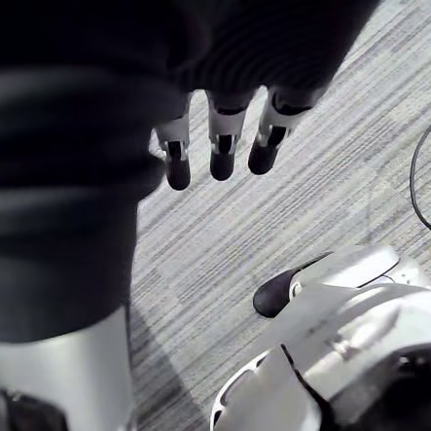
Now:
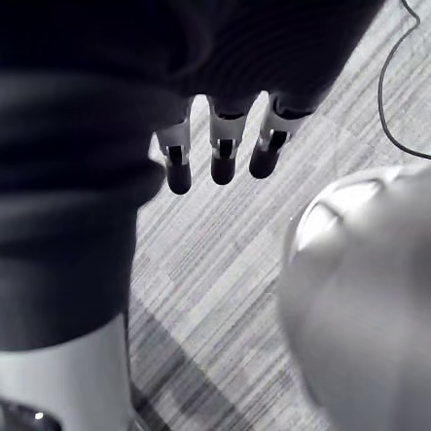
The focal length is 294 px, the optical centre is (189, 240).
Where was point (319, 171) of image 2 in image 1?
[352, 218]
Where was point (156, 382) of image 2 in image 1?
[145, 410]
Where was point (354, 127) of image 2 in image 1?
[395, 180]
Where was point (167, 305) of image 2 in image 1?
[171, 329]
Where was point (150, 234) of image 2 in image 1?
[164, 251]
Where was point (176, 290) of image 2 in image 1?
[183, 314]
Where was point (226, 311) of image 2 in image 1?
[232, 346]
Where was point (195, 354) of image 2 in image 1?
[192, 386]
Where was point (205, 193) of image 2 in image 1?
[229, 219]
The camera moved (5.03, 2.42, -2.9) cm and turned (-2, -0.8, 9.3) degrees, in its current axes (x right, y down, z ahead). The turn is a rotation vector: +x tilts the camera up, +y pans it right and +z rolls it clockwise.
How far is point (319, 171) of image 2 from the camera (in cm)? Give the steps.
In image 1: (352, 218)
Lens distortion: small
Corrected for the turn = (352, 218) rotated by (2, 0.8, -9.3) degrees = (352, 181)
Shift in x = 352 - 319 = 33 px
Pixels from centre = 352 - 189 = 163 px
Depth = (focal length × move right - pixels from centre × move ahead) / shift = (294 × 5.03 - 163 × (-2.9)) / 33 = (1478.82 - (-472.7)) / 33 = 1951.52 / 33 = 59.1 cm
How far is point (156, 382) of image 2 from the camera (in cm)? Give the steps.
In image 1: (145, 410)
Lens distortion: small
Corrected for the turn = (145, 410) rotated by (2, 0.8, -9.3) degrees = (177, 401)
Shift in x = 177 - 156 = 21 px
Pixels from centre = 177 - 189 = -12 px
Depth = (focal length × move right - pixels from centre × move ahead) / shift = (294 × 5.03 - (-12) × (-2.9)) / 21 = (1478.82 - 34.8) / 21 = 1444.02 / 21 = 68.8 cm
